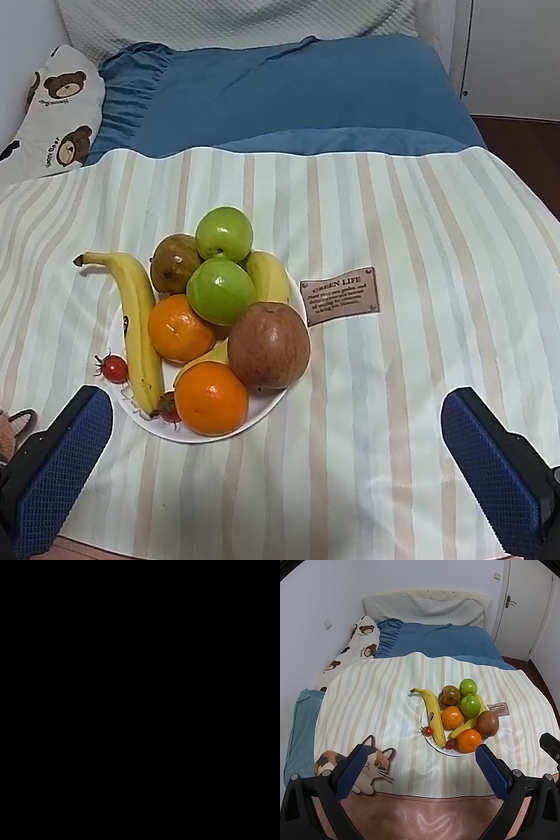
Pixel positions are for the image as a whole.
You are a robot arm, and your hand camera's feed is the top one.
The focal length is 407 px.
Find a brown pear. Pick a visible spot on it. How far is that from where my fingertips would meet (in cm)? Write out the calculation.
Where the fingertips would meet: pixel (283, 383), depth ~ 12.9 cm
Brown pear: pixel (174, 263), depth ~ 37.7 cm
Ahead = object depth - fingertip depth = 37.7 - 12.9 = 24.8 cm
Right of the fingertips ~ -10.1 cm
Down from the fingertips ~ -4.4 cm
Total distance = sqrt(ahead**2 + right**2 + down**2) = sqrt(24.8**2 + (-10.1)**2 + (-4.4)**2) = 27.1 cm
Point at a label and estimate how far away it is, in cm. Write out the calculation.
Pixel: (338, 295)
Edges: (304, 303), (378, 288)
Apparent size = sqrt((378 - 304)**2 + (303 - 288)**2) = 76 px
Actual size ~ 7.2 cm
Distance from the camera = focal length * actual size / apparent size = 407 * 7.2 / 76 = 38.6 cm
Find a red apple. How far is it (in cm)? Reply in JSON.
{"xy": [268, 346], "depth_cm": 30.5}
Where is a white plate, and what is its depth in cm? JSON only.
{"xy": [262, 410], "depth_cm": 33.7}
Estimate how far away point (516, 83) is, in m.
1.734
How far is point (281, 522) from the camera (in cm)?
27.9
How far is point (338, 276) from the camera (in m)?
0.396
